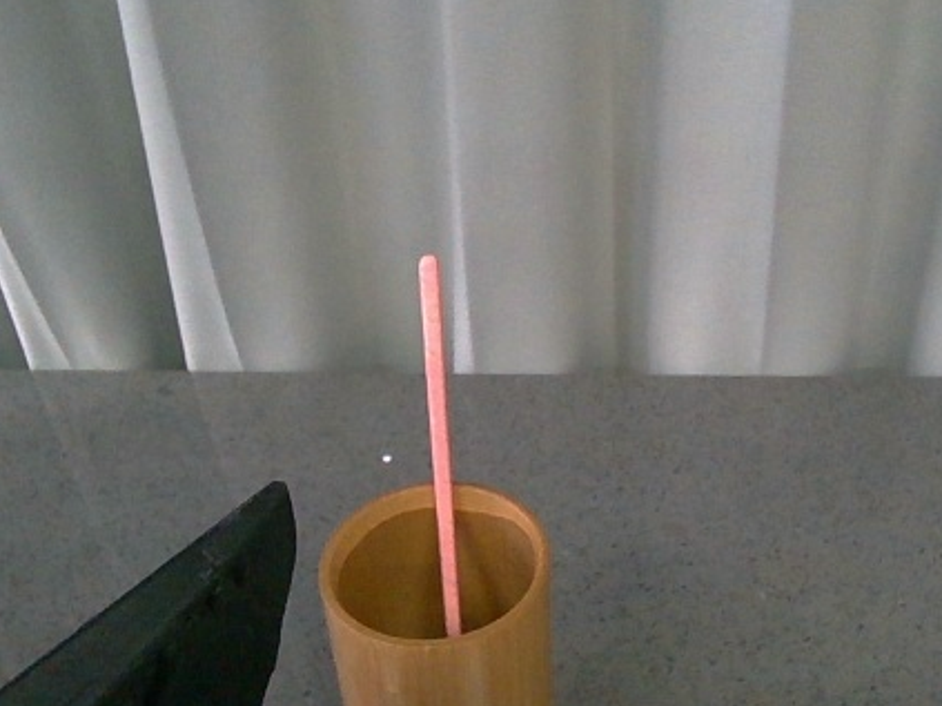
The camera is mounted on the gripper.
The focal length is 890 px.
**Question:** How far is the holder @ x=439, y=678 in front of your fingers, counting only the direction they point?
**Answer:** The holder @ x=439, y=678 is 113 mm ahead.

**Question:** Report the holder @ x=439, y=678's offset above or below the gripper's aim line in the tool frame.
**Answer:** Go 179 mm down.

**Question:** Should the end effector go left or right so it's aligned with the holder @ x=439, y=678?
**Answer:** My answer: left.

